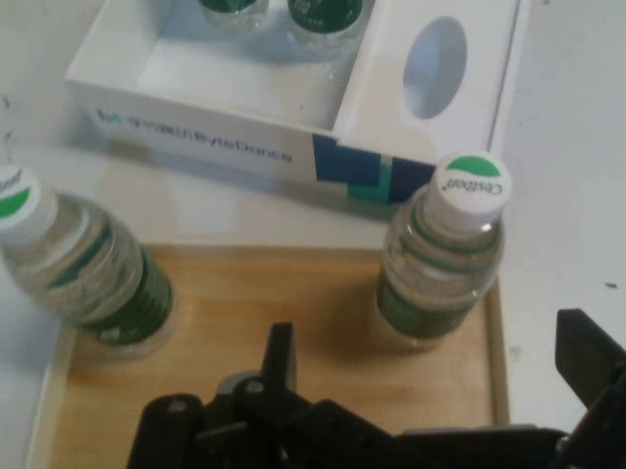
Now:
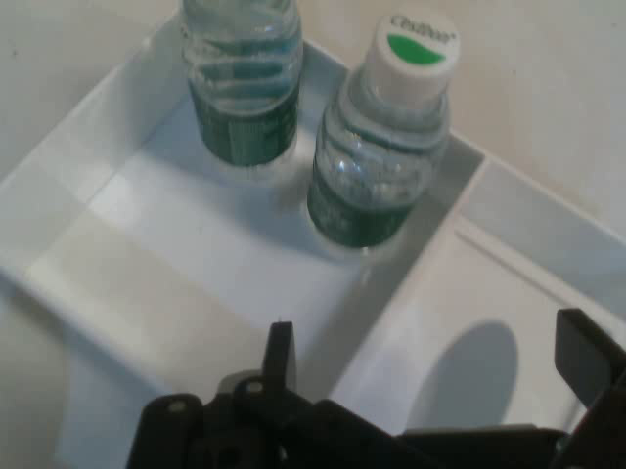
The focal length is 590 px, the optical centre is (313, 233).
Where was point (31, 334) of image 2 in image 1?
[133, 168]
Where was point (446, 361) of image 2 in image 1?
[417, 48]
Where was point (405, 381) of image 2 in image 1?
[395, 67]
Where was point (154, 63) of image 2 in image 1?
out of view
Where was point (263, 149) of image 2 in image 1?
out of view
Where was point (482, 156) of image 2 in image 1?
out of view
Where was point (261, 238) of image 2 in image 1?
[268, 62]
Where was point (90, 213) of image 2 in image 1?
[141, 85]
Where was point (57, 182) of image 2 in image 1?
[115, 50]
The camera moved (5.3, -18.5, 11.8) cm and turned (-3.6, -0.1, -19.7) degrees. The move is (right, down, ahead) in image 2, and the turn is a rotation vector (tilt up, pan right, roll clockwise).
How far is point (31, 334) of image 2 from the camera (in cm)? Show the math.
Match in image 1: (133, 168)
Lens distortion: small
Corrected for the turn = (133, 168) rotated by (3.6, 0.1, 19.7) degrees = (171, 73)
Shift in y = 73 - 334 = -261 px
Pixels from centre = 73 - 233 = -160 px
Depth = (focal length · move down - pixels from centre · move ahead) / shift = (590 · (-18.5) - (-160) · 11.8) / (-261) = (-10915 - (-1888)) / (-261) = -9027 / (-261) = 34.6 cm
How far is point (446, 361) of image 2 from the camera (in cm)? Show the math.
Match in image 1: (417, 48)
Lens distortion: small
Corrected for the turn = (417, 48) rotated by (3.6, 0.1, 19.7) degrees = (484, 55)
Shift in y = 55 - 361 = -306 px
Pixels from centre = 55 - 233 = -178 px
Depth = (focal length · move down - pixels from centre · move ahead) / shift = (590 · (-18.5) - (-178) · 11.8) / (-306) = (-10915 - (-2100.4)) / (-306) = -8814.6 / (-306) = 28.8 cm
